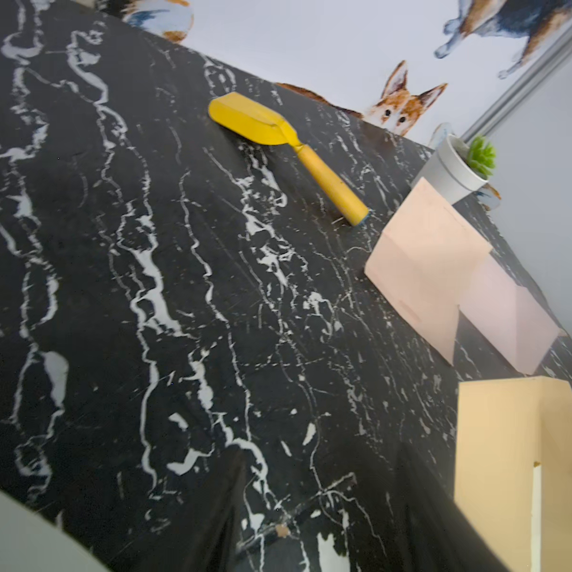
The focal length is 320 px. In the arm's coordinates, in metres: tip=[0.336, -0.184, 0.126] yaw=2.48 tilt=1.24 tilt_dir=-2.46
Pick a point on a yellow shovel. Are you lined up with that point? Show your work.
Yellow shovel: at (244, 116)
Where the gripper would land, going straight down: (203, 507)
Gap right in the image ≈ -0.043 m, ignoring height (the point only appears right of the landing spot because of the viewpoint)
Gap up in the image ≈ 0.306 m
Image right, in the arm's axes = (cos(yaw), sin(yaw)) = (cos(2.48), sin(2.48)) = (-0.789, 0.614)
Image up, in the arm's axes = (-sin(yaw), cos(yaw)) = (-0.614, -0.789)
Move = gap right · image right + gap up · image up = -0.043 · (-0.789, 0.614) + 0.306 · (-0.614, -0.789) = (-0.154, -0.268) m
Goal = tip + move = (0.336, -0.184) + (-0.154, -0.268) = (0.182, -0.452) m
Length of the move = √((-0.154)² + (-0.268)²) = 0.309 m
Lined up (within 0.02 m)? 0.309 ≥ 0.02, so no
